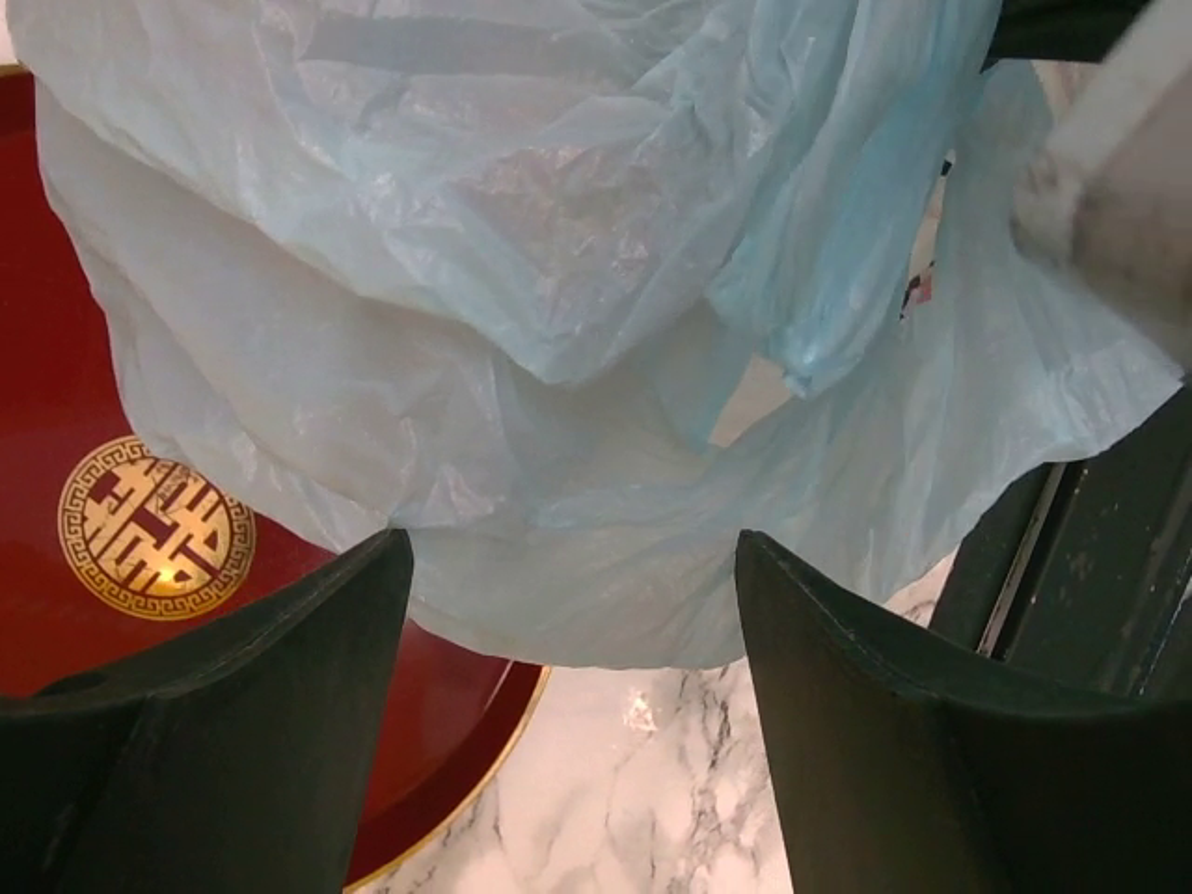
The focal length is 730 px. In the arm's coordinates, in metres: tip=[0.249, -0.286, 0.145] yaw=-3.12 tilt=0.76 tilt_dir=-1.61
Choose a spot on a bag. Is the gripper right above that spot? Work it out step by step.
Bag: at (338, 364)
Where the gripper would land: (569, 546)
Error right in the picture ≈ -0.042 m
Error up in the picture ≈ 0.038 m
Picture right, in the arm's axes = (cos(yaw), sin(yaw)) = (cos(-3.12), sin(-3.12)) = (-1.000, -0.022)
Picture up, in the arm's axes = (-sin(yaw), cos(yaw)) = (0.022, -1.000)
Move = error right × picture right + error up × picture up = -0.042 × (-1.000, -0.022) + 0.038 × (0.022, -1.000) = (0.043, -0.037) m
Target = tip + move = (0.249, -0.286) + (0.043, -0.037) = (0.292, -0.323) m
Length of the move = √(0.043² + (-0.037)²) = 0.057 m
Lined up (within 0.02 m)? 0.057 ≥ 0.02, so no
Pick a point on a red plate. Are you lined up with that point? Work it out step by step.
Red plate: at (125, 550)
Where the gripper would land: (569, 546)
Error right in the picture ≈ -0.163 m
Error up in the picture ≈ -0.029 m
Picture right, in the arm's axes = (cos(yaw), sin(yaw)) = (cos(-3.12), sin(-3.12)) = (-1.000, -0.022)
Picture up, in the arm's axes = (-sin(yaw), cos(yaw)) = (0.022, -1.000)
Move = error right × picture right + error up × picture up = -0.163 × (-1.000, -0.022) + (-0.029) × (0.022, -1.000) = (0.162, 0.033) m
Target = tip + move = (0.249, -0.286) + (0.162, 0.033) = (0.411, -0.253) m
Length of the move = √(0.162² + 0.033²) = 0.165 m
Lined up (within 0.02 m)? 0.165 ≥ 0.02, so no
